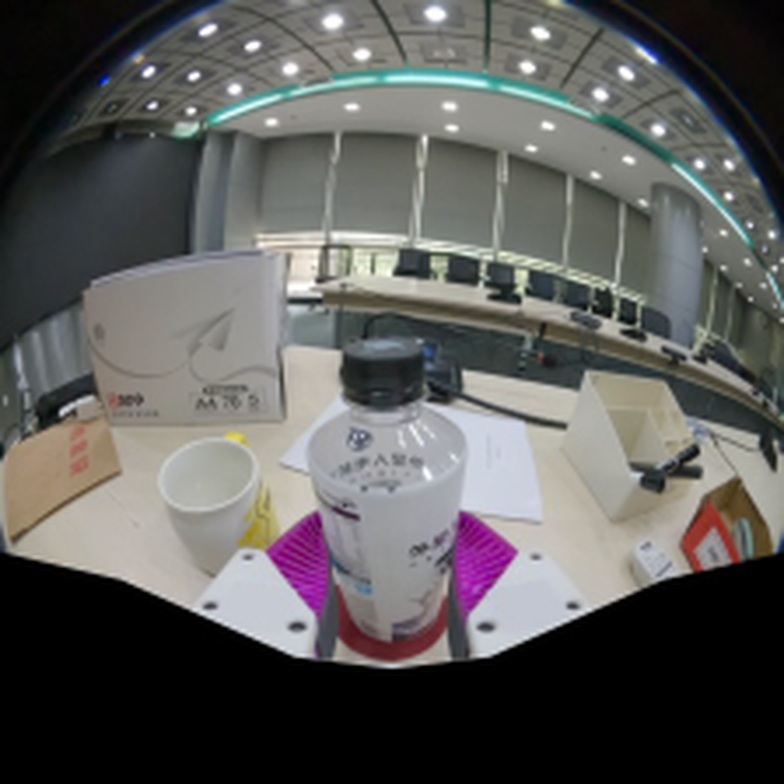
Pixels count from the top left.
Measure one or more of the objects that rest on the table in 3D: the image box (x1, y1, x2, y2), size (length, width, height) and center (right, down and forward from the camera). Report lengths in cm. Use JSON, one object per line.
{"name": "white mug", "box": [158, 438, 262, 574], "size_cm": [8.5, 8.2, 8.5], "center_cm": [-13.5, 9.7, 19.9]}

